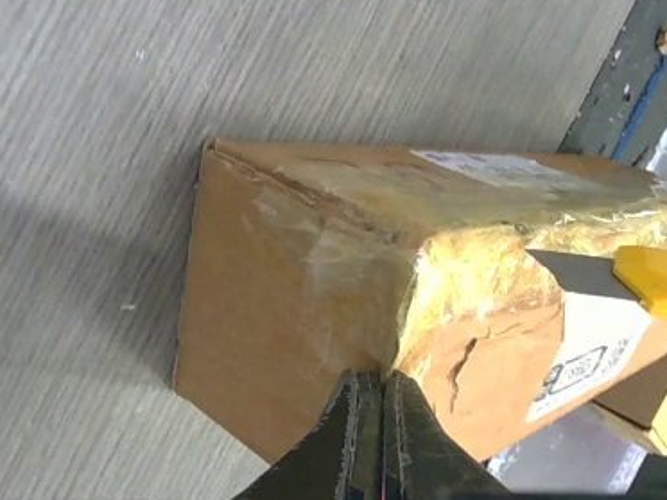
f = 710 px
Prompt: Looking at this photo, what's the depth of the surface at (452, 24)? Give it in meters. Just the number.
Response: 0.231

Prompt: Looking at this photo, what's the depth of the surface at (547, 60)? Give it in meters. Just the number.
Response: 0.284

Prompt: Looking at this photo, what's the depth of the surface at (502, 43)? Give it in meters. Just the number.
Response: 0.256

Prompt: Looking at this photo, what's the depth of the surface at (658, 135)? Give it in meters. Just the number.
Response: 0.400

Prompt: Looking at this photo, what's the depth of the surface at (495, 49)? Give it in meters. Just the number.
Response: 0.254

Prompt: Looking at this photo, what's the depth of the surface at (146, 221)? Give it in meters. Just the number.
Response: 0.174

